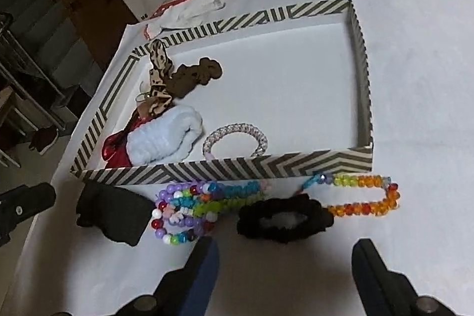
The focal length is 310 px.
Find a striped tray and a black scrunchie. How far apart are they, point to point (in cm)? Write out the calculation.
Striped tray: at (355, 159), depth ≈ 22.1 cm
Black scrunchie: at (319, 220), depth ≈ 21.0 cm
Difference across the image ≈ 5.1 cm
Depth difference = 22.1 - 21.0 = 1.1 cm
Distance = sqrt(difference across the image^2 + depth difference^2) = sqrt(5.1^2 + 1.1^2) = 5.2 cm
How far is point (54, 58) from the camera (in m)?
1.886
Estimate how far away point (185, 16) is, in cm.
48.7
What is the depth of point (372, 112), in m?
0.272
